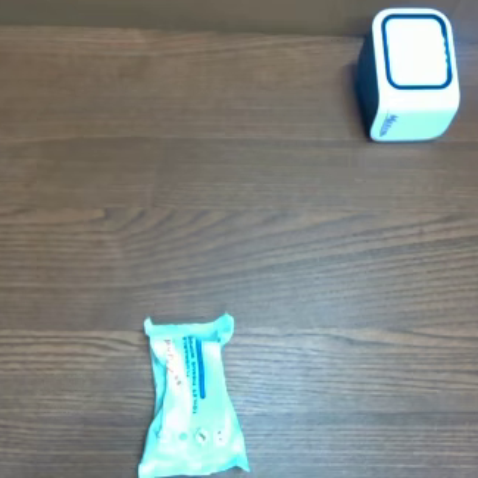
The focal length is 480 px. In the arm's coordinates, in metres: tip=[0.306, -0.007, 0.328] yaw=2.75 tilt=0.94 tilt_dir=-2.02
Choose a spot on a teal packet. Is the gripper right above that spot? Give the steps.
Teal packet: at (193, 447)
Where the gripper would land: (193, 442)
Offset right in the picture ~ 0.001 m
Offset up in the picture ~ -0.004 m
Picture right, in the arm's axes = (cos(yaw), sin(yaw)) = (cos(2.75), sin(2.75)) = (-0.924, 0.382)
Picture up, in the arm's axes = (-sin(yaw), cos(yaw)) = (-0.382, -0.924)
Move = offset right * picture right + offset up * picture up = 0.001 * (-0.924, 0.382) + (-0.004) * (-0.382, -0.924) = (0.001, 0.004) m
New position = tip + move = (0.306, -0.007) + (0.001, 0.004) = (0.307, -0.003) m
Length of the move = sqrt(0.001**2 + 0.004**2) = 0.004 m
Lined up (within 0.02 m)? 0.004 < 0.02, so yes
